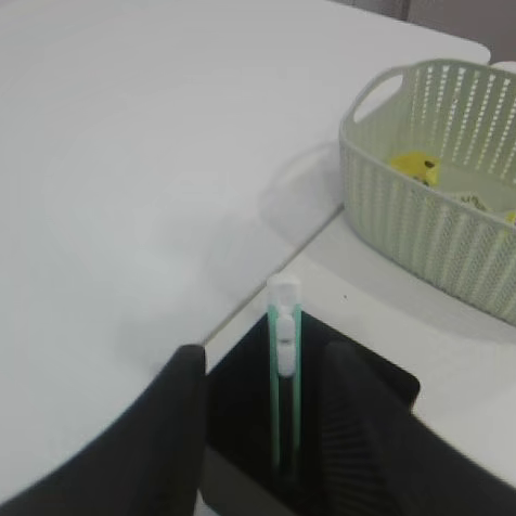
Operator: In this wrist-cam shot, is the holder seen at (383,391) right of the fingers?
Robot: Yes.
